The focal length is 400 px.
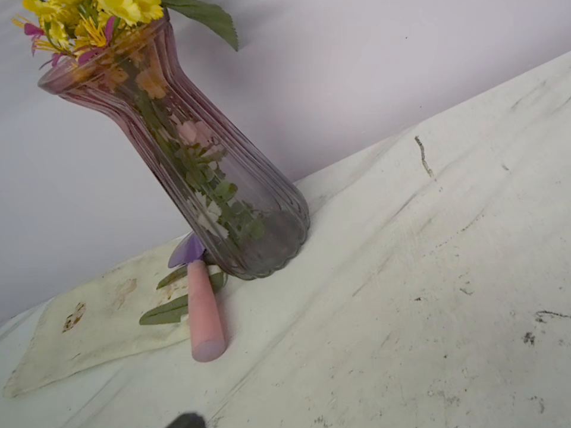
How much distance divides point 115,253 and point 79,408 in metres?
0.194

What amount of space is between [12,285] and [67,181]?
0.186m

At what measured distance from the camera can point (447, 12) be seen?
1.252ft

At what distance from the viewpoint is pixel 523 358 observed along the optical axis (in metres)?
0.220

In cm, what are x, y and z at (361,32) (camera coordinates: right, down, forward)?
(8.0, -17.6, 40.4)

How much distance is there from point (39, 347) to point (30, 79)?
0.269 m

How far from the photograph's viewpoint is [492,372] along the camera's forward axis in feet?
0.744

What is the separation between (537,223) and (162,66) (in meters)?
0.298

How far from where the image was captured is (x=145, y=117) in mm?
330

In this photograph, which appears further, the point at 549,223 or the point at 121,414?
the point at 121,414

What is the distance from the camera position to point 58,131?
0.501 metres

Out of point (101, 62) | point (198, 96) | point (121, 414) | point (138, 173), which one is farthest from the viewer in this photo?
point (138, 173)

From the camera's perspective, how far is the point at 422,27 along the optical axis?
393mm

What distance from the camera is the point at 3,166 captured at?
53.2 cm

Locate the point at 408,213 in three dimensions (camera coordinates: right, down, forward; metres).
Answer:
(0.114, 0.000, 0.353)

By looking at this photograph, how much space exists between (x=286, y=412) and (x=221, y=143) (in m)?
0.202

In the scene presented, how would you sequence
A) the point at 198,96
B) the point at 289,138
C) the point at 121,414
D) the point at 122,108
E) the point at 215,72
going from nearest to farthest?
the point at 122,108 → the point at 198,96 → the point at 121,414 → the point at 215,72 → the point at 289,138

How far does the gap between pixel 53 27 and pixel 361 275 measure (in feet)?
0.877

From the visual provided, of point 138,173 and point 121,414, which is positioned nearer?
point 121,414

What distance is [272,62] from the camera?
1.417ft

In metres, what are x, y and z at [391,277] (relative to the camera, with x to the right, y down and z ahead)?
(0.087, 0.049, 0.318)

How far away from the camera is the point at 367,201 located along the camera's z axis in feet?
1.299

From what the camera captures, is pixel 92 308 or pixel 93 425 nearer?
pixel 93 425
